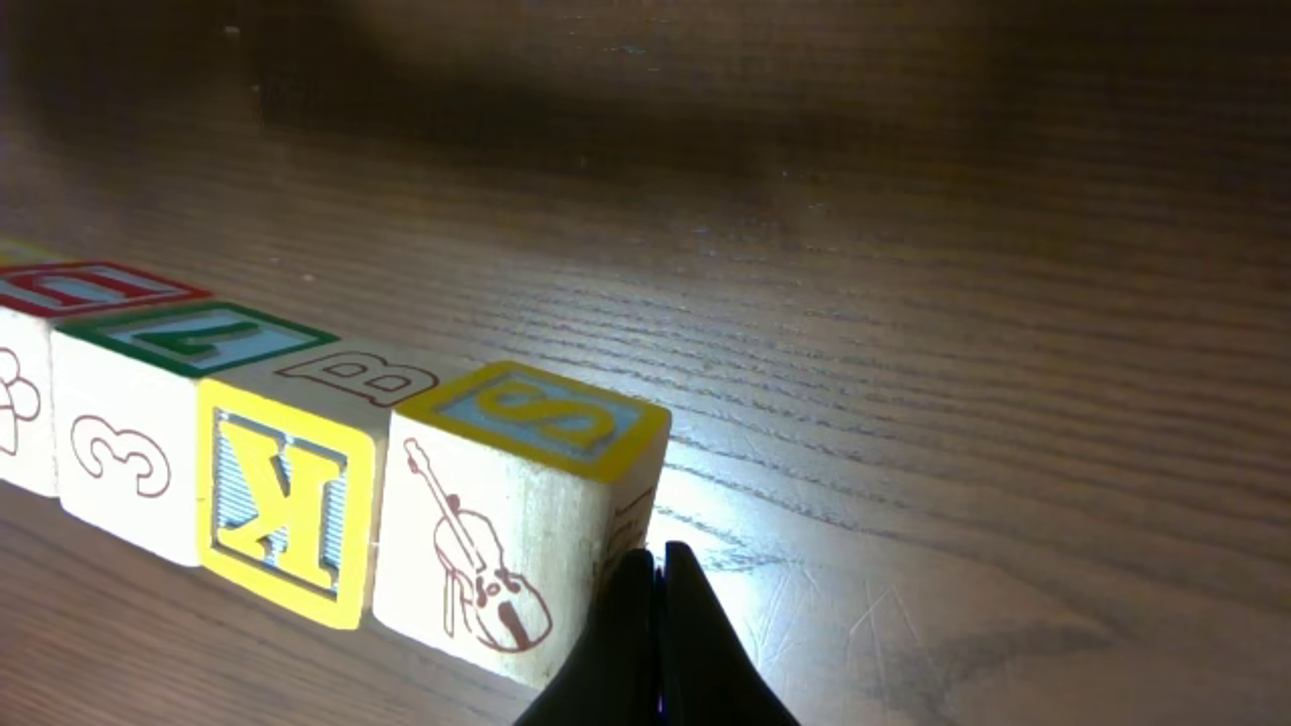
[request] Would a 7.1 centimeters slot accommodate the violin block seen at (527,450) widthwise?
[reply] Yes
